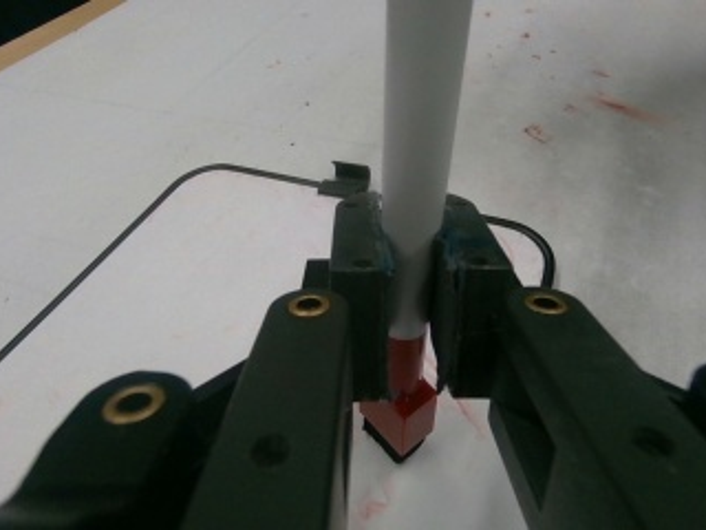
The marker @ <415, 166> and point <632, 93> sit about 0.213 m from each other.
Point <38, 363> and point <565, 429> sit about 0.165 m from each other.
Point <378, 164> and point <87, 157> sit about 0.149 m from each other.
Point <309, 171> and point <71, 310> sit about 0.108 m from each other.
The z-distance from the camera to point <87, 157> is 0.246 m.
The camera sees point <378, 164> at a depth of 0.214 m.
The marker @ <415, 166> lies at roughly 0.075 m from the camera.
